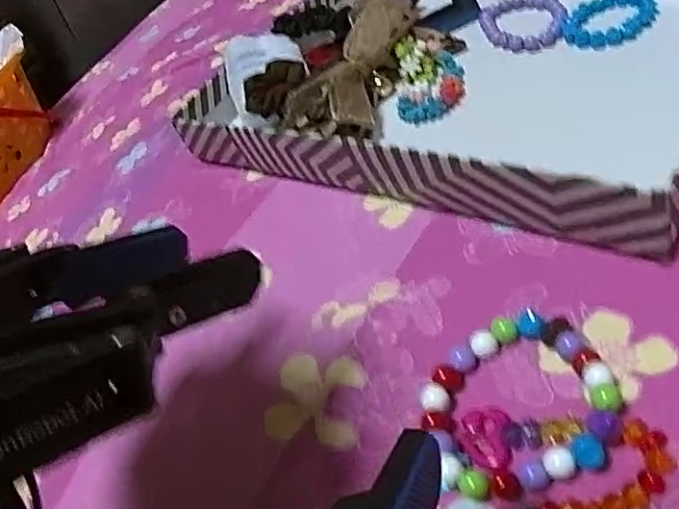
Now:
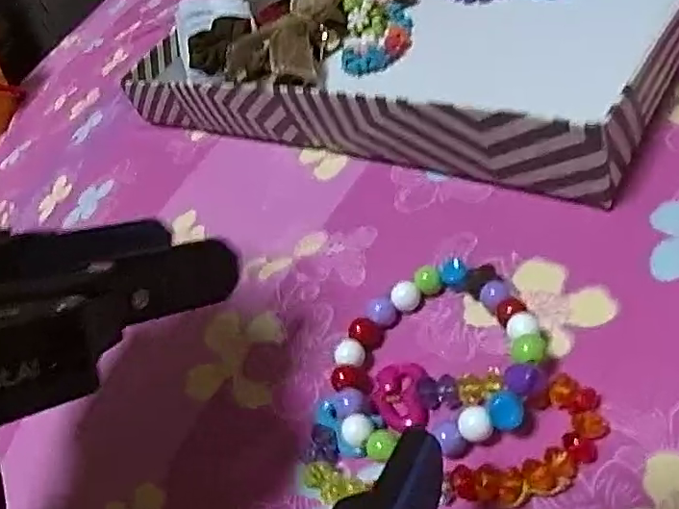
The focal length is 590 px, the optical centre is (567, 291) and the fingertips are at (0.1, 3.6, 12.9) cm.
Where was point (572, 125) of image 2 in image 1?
[640, 192]
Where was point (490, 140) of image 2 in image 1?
[560, 201]
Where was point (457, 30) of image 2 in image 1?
[508, 80]
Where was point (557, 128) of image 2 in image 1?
[624, 193]
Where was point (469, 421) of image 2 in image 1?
[555, 461]
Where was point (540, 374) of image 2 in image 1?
[617, 418]
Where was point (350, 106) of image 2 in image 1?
[420, 161]
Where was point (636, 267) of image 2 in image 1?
out of view
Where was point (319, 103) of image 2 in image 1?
[388, 156]
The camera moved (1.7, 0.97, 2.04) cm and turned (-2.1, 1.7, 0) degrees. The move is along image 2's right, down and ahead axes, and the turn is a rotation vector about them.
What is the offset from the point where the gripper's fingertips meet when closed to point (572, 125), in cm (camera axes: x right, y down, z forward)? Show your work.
In image 1: (640, 192)
Lens distortion: small
Without the rotation = (640, 192) rotated by (2.1, -1.7, 0) degrees = (623, 170)
Shift in x = 623 - 572 = 51 px
Pixels from centre = 623 - 567 = 56 px
Depth = (focal length * move right - pixels from centre * move ahead) / shift = (590 * 1.7 - 56 * 2.04) / 51 = (1003 - 114.24) / 51 = 888.76 / 51 = 17.4 cm
Right of the camera = (x - centre x) * depth / focal length = (572 - 567) * 17.4 / 590 = 0.1 cm
Down from the camera = (y - centre y) * depth / focal length = (125 - 291) * 17.4 / 590 = -4.9 cm
From the fingertips = (right, down, depth) - fingertips = (0.1, -4.9, 17.4) - (0.1, 3.6, 12.9) = (0.0, -8.5, 4.5) cm
Between the fingers? no
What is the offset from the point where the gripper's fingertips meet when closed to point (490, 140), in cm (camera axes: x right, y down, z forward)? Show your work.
In image 1: (560, 201)
Lens distortion: small
Without the rotation = (560, 201) rotated by (2.1, -1.7, 0) degrees = (542, 179)
Shift in x = 542 - 490 = 52 px
Pixels from centre = 542 - 567 = -25 px
Depth = (focal length * move right - pixels from centre * move ahead) / shift = (590 * 1.7 - (-25) * 2.04) / 52 = (1003 - (-51)) / 52 = 1054 / 52 = 20.3 cm
Right of the camera = (x - centre x) * depth / focal length = (490 - 567) * 20.3 / 590 = -2.6 cm
Down from the camera = (y - centre y) * depth / focal length = (140 - 291) * 20.3 / 590 = -5.2 cm
From the fingertips = (right, down, depth) - fingertips = (-2.6, -5.2, 20.3) - (0.1, 3.6, 12.9) = (-2.7, -8.8, 7.4) cm
Between the fingers? no
